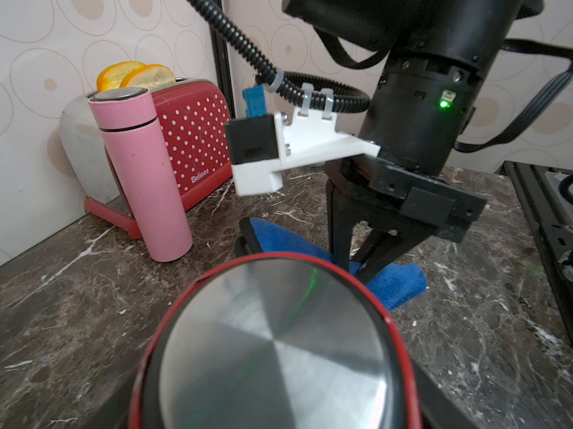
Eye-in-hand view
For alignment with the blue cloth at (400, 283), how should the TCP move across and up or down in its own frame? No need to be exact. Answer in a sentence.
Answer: To center the blue cloth at (400, 283) on the tool axis, the gripper moves 10 centimetres right and 6 centimetres down.
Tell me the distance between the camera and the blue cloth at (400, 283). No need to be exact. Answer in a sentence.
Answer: The blue cloth at (400, 283) is at a depth of 20 centimetres.
